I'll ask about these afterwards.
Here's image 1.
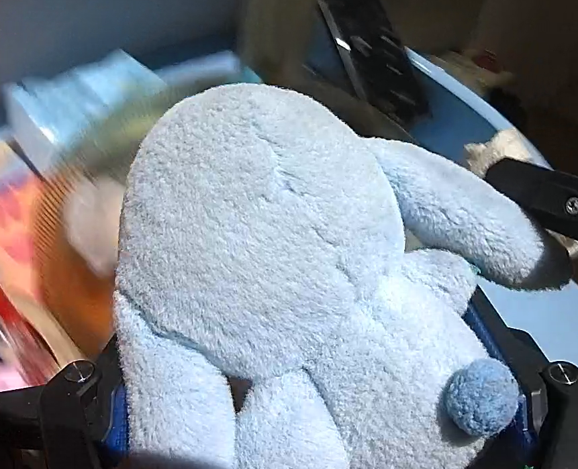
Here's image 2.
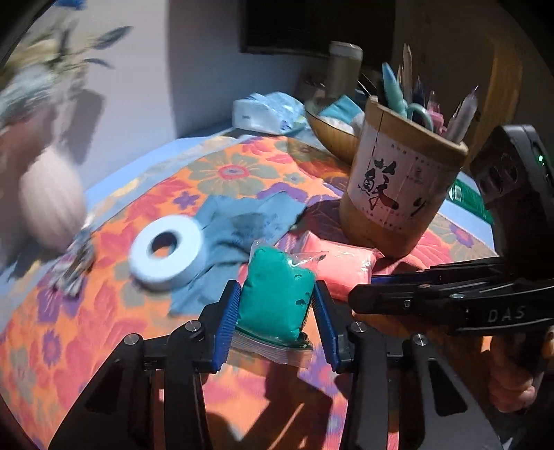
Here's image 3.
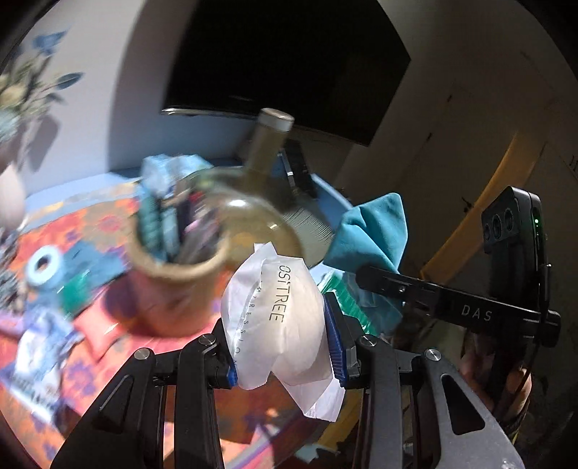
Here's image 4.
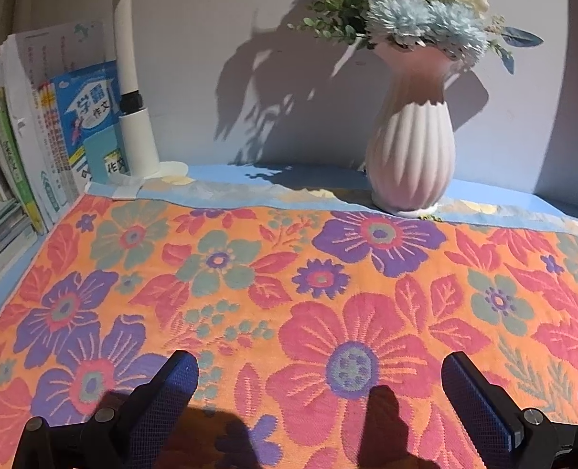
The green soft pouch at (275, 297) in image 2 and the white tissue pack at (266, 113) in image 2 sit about 29.8 centimetres from each other.
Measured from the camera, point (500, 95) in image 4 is 29.0 centimetres away.
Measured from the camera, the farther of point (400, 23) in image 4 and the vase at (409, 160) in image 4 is the vase at (409, 160) in image 4.
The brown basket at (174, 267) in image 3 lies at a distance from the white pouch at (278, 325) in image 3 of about 10.2 centimetres.
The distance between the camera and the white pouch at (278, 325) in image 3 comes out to 8.8 centimetres.
